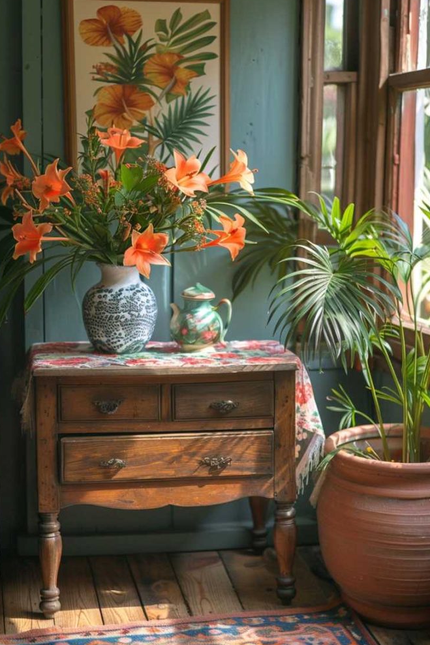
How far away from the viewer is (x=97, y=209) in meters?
2.81

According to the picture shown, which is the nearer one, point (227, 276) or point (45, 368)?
point (45, 368)

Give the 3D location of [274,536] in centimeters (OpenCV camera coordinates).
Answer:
(19, 70, 302)

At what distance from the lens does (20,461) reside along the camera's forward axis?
11.1 ft

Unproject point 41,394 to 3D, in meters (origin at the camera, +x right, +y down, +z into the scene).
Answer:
(-0.52, 0.22, 2.80)

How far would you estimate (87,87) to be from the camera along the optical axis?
10.4 ft

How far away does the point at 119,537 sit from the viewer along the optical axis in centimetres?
341

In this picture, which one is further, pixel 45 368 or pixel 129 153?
pixel 129 153

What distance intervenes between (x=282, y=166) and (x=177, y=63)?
1.71 feet

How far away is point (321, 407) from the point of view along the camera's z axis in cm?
351

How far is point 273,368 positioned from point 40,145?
113 centimetres

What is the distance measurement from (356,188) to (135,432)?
127cm

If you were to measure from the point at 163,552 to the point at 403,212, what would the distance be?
1.52 m

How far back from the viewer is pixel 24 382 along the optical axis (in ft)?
10.1

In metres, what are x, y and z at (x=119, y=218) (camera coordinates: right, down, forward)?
(-0.29, -0.31, 2.78)

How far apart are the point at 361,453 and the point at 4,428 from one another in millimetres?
1281

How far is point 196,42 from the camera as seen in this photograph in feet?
10.6

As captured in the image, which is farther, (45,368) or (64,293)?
(64,293)

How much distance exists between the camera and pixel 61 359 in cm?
286

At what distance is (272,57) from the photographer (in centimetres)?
330

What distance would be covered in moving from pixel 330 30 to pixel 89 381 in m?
1.56
